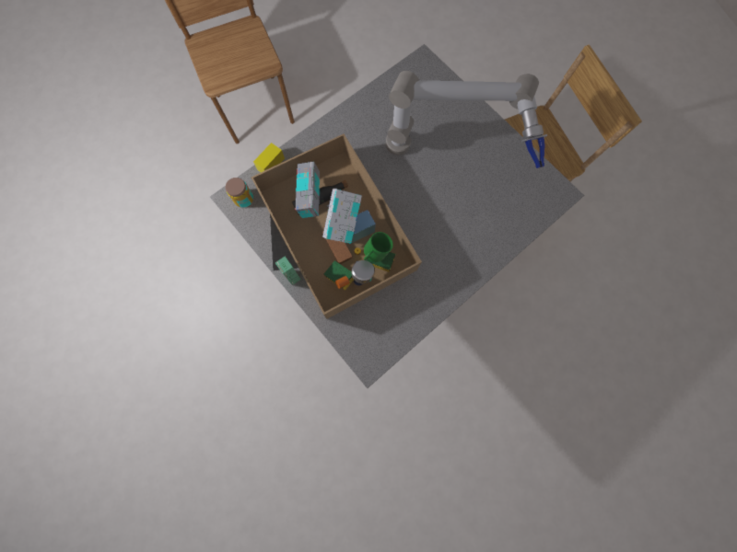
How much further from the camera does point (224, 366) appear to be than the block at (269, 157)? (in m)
I'd say 0.60 m.
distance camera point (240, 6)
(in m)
Point (240, 6) sits about 2.07 m away.
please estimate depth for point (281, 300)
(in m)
About 2.23 m.
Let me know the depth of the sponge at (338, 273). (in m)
Around 1.44 m.
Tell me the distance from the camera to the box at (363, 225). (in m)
Estimated at 1.45 m.
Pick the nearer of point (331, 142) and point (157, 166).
It's point (331, 142).
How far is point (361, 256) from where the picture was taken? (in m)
It's roughly 1.51 m from the lens.
